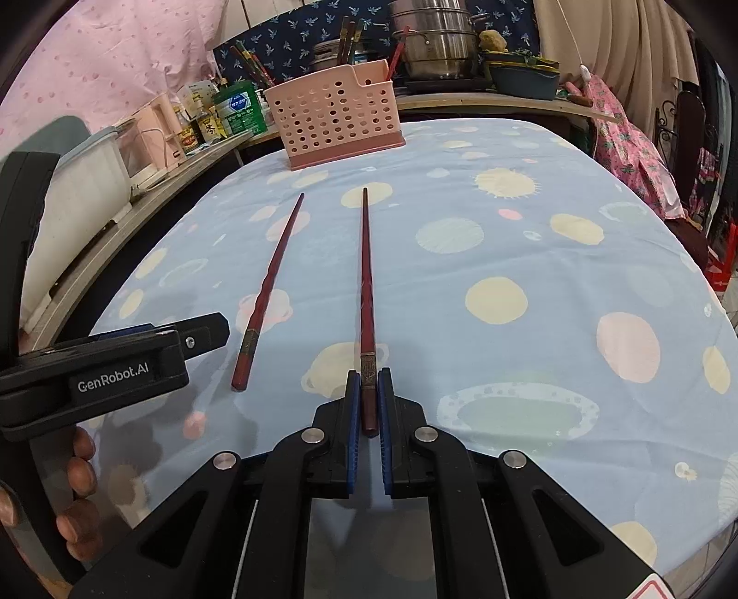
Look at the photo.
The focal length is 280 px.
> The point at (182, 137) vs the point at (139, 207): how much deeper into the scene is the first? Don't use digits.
Forty-one centimetres.
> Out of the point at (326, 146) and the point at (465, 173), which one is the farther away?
The point at (326, 146).
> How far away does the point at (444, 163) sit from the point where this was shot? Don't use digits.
Twenty-nine centimetres.
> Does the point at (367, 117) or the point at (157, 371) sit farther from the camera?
The point at (367, 117).
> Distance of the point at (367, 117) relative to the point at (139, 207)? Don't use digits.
Forty-three centimetres.
